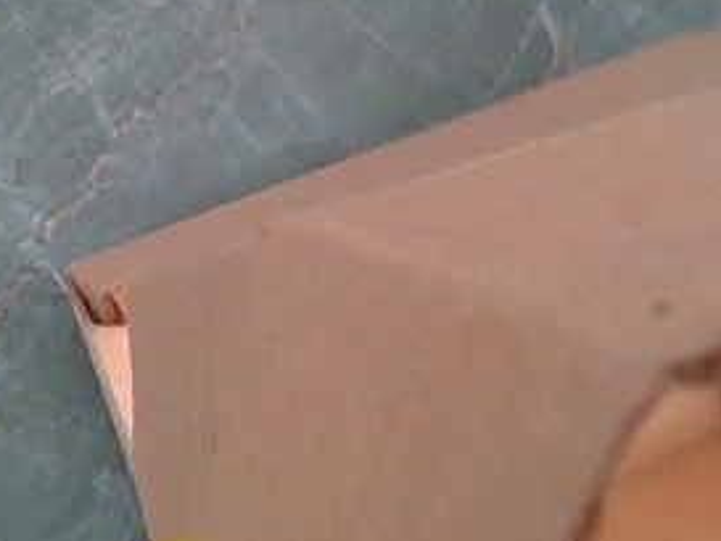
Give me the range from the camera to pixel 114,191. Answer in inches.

8.9 in.

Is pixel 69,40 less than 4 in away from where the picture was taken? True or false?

False.

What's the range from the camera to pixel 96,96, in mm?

225 mm.

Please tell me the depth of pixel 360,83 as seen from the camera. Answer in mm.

249 mm.

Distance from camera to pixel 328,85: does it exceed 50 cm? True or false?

False.

